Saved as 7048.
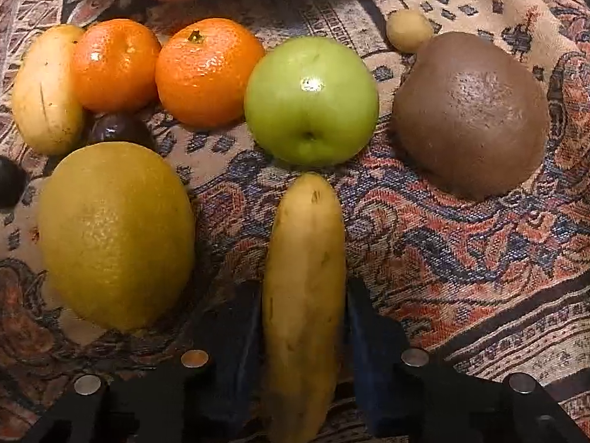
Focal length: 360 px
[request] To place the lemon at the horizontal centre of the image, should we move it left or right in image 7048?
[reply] Right
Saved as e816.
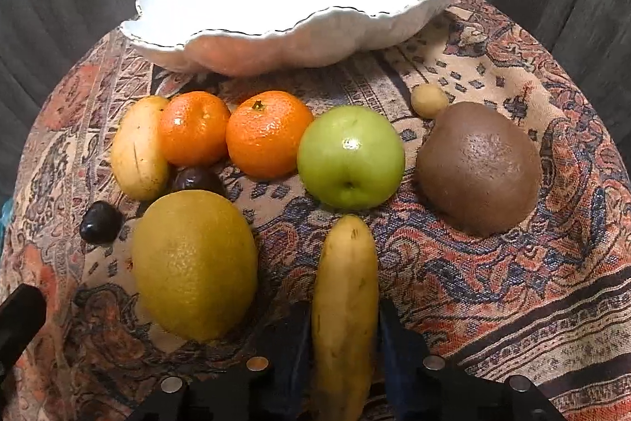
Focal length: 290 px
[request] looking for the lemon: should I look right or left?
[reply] Left
